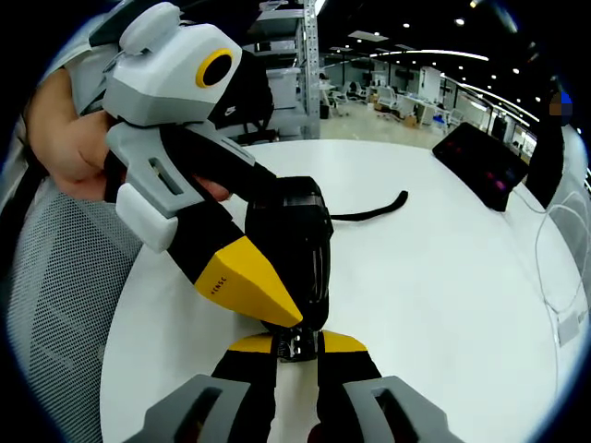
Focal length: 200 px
Question: I need to know: is the case at pixel x=293, y=235 nearer the camera than the blade at pixel x=295, y=341 is? (yes/no)
Answer: yes

Question: I need to know: is the surface at x=146, y=265 nearer the camera than the surface at x=436, y=319 is? (yes/no)
Answer: no

Question: I need to know: is the surface at x=213, y=281 nearer the camera than the surface at x=201, y=371 is? (yes/no)
Answer: yes

Question: how far the case at pixel x=293, y=235 from the blade at pixel x=295, y=341
(Unit: inches) No need to be exact.
Answer: 3

Question: In this picture, how far from the camera is the surface at x=199, y=202? (Unit: inches) No need to be exact.
Answer: 3

Question: how far between the surface at x=213, y=281 and the surface at x=201, y=371
(Unit: inches) No need to be exact.
Answer: 4

Question: The surface at x=219, y=269 is how far from the camera? (Unit: inches) No need to be exact.
Answer: 3

